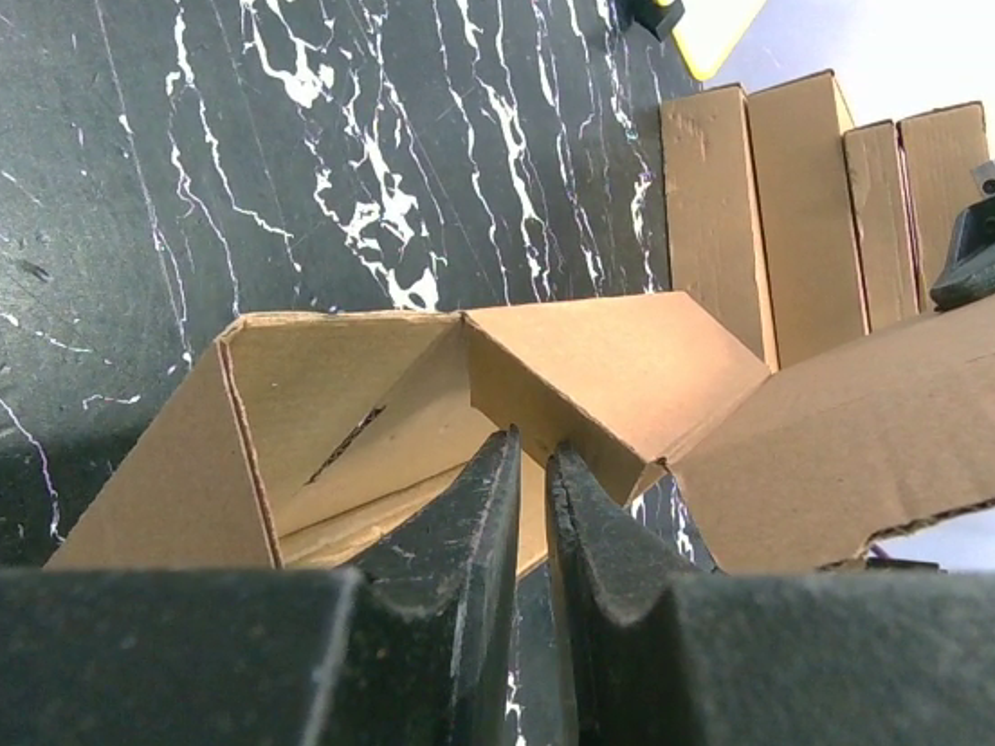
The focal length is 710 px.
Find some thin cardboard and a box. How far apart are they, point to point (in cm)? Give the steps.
Thin cardboard: at (945, 139), depth ~ 47.4 cm
Box: at (869, 145), depth ~ 47.4 cm
Gap in the image plane ~ 5.2 cm
Depth gap = 47.4 - 47.4 = 0.0 cm
Straight-line distance = sqrt(gap in the image plane**2 + depth gap**2) = sqrt(5.2**2 + 0.0**2) = 5.2 cm
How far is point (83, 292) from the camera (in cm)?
15.9
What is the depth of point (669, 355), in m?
0.20
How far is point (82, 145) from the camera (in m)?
0.16
